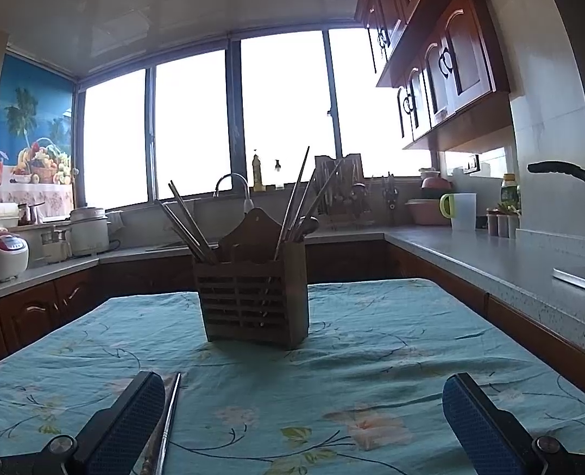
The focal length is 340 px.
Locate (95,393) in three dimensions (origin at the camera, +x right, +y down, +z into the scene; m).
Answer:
(-0.227, 0.169, 0.302)

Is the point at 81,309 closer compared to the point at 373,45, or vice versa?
the point at 81,309

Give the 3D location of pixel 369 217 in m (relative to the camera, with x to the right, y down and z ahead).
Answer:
(0.414, -0.113, 1.786)

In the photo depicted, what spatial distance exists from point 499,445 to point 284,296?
0.355m

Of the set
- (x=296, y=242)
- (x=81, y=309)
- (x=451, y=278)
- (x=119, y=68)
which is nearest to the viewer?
(x=296, y=242)

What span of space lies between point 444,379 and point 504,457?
263 millimetres

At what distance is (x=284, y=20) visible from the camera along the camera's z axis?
2015 millimetres

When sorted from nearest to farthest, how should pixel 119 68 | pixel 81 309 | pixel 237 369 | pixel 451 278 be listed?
pixel 237 369
pixel 451 278
pixel 81 309
pixel 119 68

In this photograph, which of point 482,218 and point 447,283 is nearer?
point 447,283

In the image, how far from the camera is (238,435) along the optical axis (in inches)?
9.31

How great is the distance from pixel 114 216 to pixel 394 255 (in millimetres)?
1787

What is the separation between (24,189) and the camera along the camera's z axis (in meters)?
1.640

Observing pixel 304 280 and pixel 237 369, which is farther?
pixel 304 280

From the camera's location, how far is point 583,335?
0.770 ft

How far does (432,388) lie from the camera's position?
27.1 cm

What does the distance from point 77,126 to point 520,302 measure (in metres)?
2.925

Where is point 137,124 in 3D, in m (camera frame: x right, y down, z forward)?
(-1.149, -0.874, 2.217)

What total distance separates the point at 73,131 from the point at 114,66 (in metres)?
0.609

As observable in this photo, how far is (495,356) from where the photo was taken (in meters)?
0.308

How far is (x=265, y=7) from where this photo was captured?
182.9cm

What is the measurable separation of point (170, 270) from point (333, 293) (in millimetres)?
1066

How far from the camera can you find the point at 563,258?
542 mm

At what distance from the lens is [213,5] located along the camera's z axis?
172.5cm
